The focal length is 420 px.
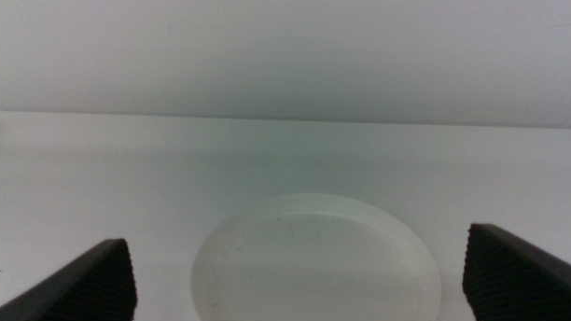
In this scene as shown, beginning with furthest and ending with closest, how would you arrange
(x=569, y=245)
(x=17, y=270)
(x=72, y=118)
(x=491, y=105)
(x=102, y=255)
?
(x=491, y=105) > (x=72, y=118) > (x=569, y=245) > (x=17, y=270) > (x=102, y=255)

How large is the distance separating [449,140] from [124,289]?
19.74 inches

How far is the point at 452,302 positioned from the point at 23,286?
0.326 meters

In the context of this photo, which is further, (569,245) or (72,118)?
(72,118)

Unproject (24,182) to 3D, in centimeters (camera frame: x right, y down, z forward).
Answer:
(-26.8, 2.3, 43.6)

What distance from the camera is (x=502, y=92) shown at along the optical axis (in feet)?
2.049

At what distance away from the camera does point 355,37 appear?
59.2 cm

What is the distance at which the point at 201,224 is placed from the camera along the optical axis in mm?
393

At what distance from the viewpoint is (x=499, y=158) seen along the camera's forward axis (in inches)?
20.02

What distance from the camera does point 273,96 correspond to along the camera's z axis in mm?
646

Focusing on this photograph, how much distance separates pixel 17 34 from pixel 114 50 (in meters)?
0.139

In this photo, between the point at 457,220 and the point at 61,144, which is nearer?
the point at 457,220

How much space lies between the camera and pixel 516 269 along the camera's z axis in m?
0.098

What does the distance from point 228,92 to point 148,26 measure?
14.4 centimetres

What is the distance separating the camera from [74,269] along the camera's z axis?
9.8 cm

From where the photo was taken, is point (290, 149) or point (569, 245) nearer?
point (569, 245)

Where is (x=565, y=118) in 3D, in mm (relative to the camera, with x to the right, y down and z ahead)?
(423, -64, 640)

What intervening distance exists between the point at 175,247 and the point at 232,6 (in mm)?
356

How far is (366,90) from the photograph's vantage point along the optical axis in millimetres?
635

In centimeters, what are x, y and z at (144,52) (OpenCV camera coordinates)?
(-20.6, -15.7, 61.8)

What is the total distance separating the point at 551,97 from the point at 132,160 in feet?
1.939

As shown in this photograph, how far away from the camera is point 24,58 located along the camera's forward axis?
2.065ft

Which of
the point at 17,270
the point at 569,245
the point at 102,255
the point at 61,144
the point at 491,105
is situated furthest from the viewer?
the point at 491,105
